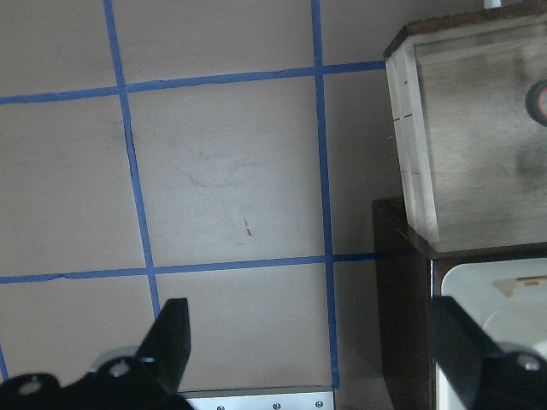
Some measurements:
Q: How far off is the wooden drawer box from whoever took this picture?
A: Somewhere near 37.1 centimetres.
